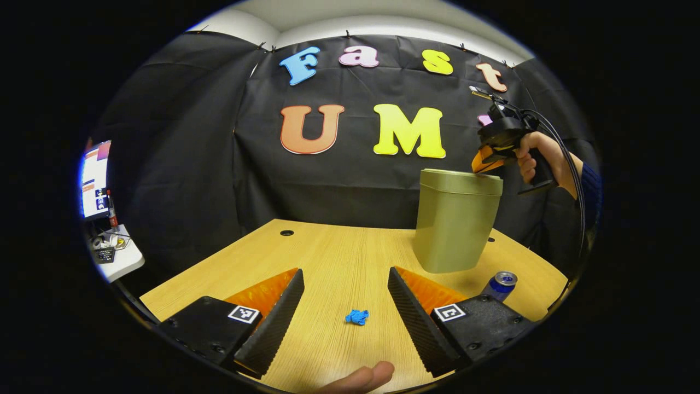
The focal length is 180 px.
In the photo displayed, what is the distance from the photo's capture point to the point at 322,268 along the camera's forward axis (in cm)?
38.7

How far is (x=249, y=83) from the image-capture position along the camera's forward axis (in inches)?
30.76

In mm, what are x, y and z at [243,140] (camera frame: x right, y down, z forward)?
(-615, -389, 834)

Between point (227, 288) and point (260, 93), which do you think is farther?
point (260, 93)

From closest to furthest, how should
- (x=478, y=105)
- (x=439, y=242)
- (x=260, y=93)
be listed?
(x=439, y=242), (x=478, y=105), (x=260, y=93)

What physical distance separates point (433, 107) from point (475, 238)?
0.787m

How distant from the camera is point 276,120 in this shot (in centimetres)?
82.5

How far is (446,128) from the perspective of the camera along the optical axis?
2.368 feet

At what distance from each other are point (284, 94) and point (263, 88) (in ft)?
0.603

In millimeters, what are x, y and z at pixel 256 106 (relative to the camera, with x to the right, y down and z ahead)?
(-560, -642, 810)

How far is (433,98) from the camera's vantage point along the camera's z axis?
2.359 ft

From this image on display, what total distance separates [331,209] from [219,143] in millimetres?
774

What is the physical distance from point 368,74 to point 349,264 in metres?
1.092

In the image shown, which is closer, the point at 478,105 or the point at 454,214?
the point at 454,214

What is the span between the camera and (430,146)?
0.766 metres

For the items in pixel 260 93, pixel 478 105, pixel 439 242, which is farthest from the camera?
pixel 260 93

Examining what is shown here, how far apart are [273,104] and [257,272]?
977mm

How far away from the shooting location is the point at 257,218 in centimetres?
90.4

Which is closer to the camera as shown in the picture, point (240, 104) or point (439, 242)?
point (439, 242)

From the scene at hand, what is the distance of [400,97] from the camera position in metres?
0.771

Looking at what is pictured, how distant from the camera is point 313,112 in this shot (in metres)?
0.818

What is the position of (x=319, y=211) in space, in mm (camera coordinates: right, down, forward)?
(-148, 69, 886)

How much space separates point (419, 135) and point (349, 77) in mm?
557
